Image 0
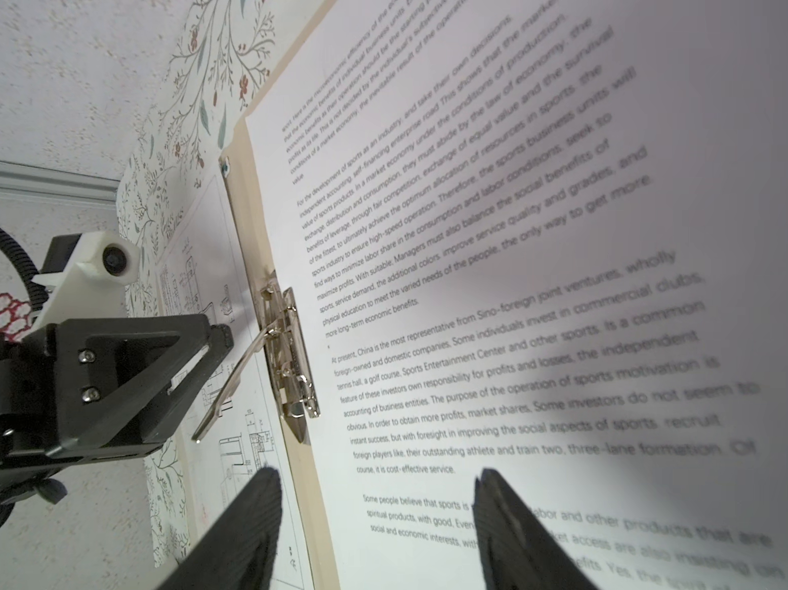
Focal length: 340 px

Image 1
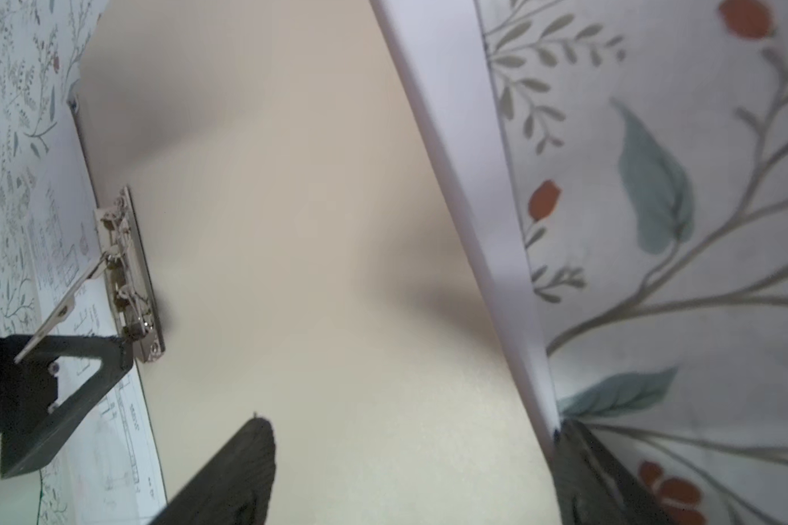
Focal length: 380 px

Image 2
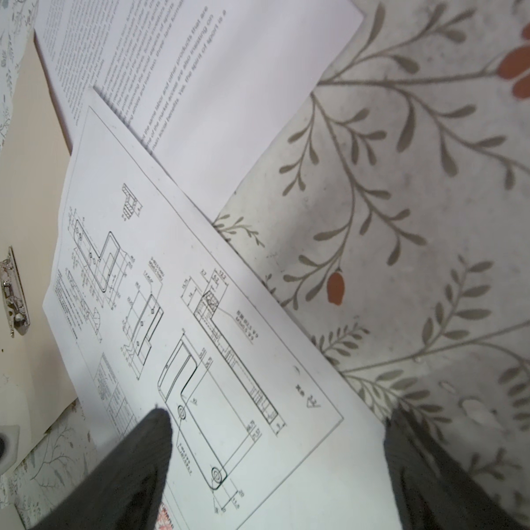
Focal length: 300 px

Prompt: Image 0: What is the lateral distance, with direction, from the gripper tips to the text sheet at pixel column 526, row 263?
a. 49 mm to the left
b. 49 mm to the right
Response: b. 49 mm to the right

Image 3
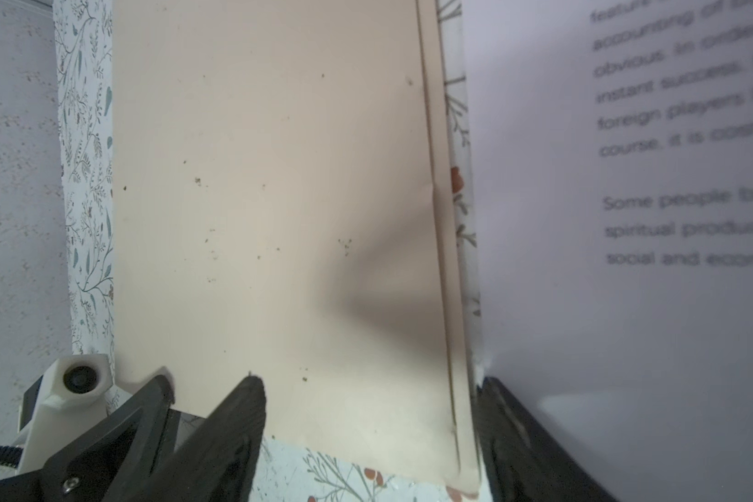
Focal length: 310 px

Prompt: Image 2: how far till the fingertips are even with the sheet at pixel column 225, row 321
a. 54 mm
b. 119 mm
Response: a. 54 mm

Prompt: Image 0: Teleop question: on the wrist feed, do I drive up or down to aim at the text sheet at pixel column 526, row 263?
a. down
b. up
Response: b. up

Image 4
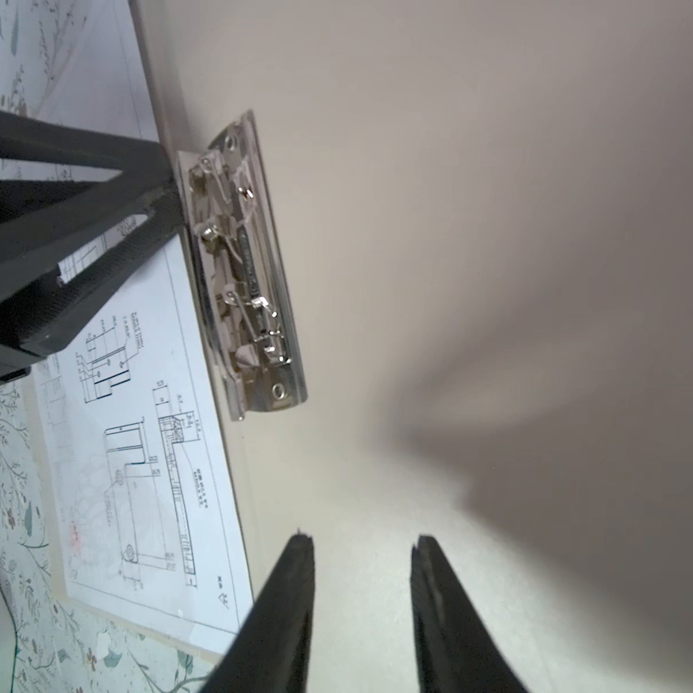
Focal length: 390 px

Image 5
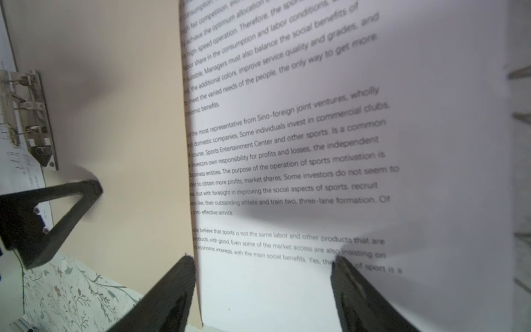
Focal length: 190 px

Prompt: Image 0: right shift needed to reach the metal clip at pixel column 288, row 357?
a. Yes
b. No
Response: b. No

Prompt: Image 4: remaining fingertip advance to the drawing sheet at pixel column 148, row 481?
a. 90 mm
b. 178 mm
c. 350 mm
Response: a. 90 mm

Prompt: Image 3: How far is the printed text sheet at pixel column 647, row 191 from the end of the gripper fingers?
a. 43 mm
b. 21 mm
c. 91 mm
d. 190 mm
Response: c. 91 mm

